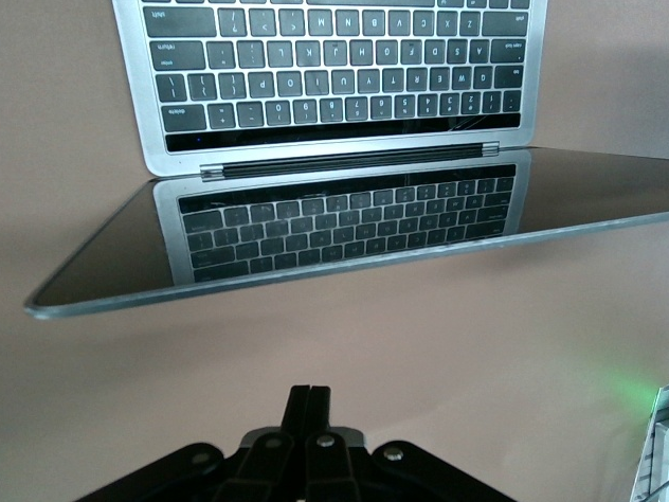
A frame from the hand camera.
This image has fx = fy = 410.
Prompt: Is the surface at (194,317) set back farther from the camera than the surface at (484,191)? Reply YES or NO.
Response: YES.

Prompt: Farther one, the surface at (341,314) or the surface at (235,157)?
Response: The surface at (341,314).

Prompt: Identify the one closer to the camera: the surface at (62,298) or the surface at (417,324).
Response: The surface at (62,298).

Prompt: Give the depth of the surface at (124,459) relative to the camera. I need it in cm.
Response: 33.5 centimeters.

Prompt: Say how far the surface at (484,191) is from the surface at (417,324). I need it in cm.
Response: 17.0 centimeters.

